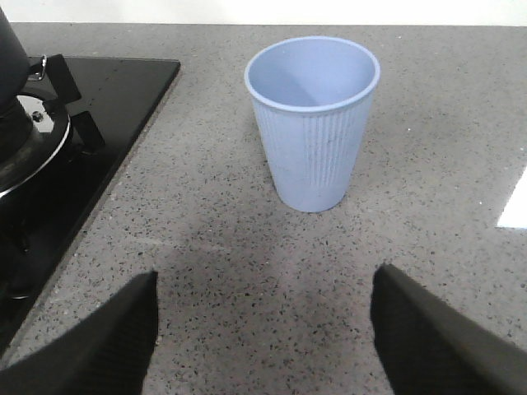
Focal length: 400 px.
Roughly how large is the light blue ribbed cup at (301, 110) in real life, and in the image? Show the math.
Actual size ≈ 11.6 cm
Opposite edges: (278, 193), (323, 36)
Size in pixels = sqrt((323 - 278)^2 + (193 - 36)^2) = 163 px
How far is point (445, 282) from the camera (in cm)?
26.2
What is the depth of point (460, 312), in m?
0.248
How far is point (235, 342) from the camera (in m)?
0.246
